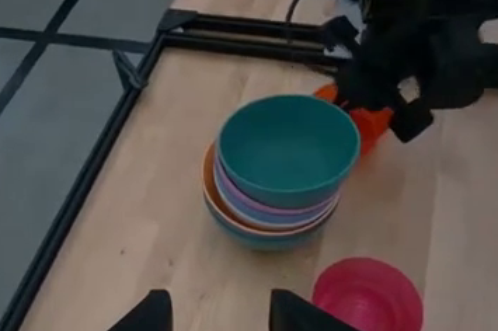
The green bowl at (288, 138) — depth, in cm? 54.5
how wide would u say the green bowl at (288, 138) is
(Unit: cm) 15.1
